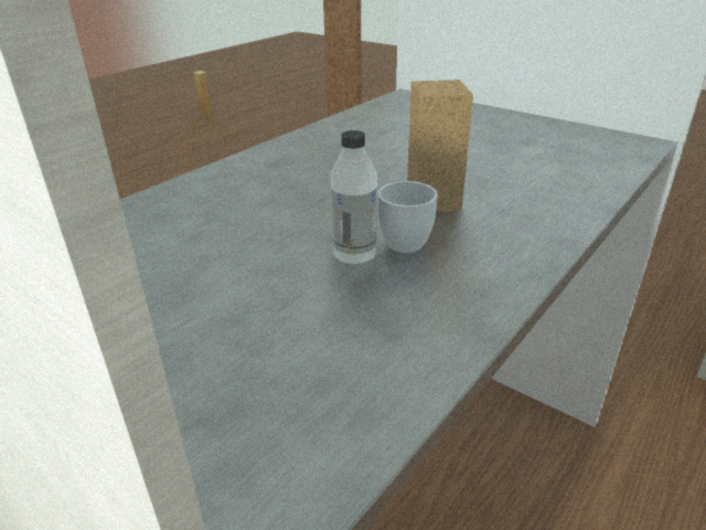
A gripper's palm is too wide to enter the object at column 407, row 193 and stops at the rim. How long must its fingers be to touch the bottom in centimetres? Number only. 7
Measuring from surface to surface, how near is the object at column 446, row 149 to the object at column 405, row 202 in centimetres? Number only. 6
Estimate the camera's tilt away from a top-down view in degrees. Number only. 58
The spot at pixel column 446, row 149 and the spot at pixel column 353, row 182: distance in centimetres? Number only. 20
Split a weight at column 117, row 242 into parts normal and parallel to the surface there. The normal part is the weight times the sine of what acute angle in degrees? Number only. 0
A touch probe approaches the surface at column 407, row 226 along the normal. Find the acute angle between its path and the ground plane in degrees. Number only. 6
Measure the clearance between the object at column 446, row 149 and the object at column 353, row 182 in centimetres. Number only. 12
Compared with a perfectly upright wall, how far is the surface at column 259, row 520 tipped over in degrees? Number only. 90
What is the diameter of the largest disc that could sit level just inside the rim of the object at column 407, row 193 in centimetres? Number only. 7
